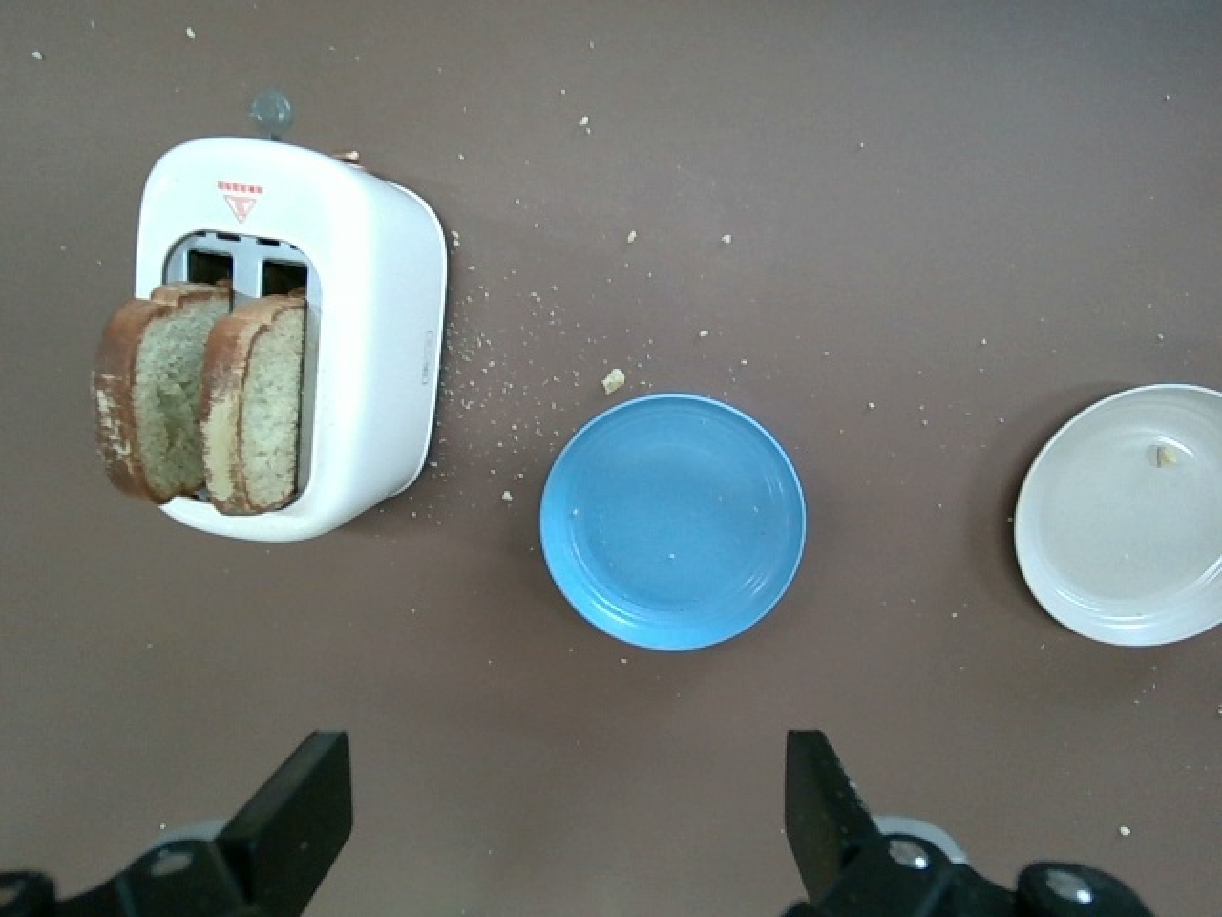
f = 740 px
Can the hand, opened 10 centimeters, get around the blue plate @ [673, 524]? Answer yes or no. no
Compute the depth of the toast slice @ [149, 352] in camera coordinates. approx. 34.5 centimeters
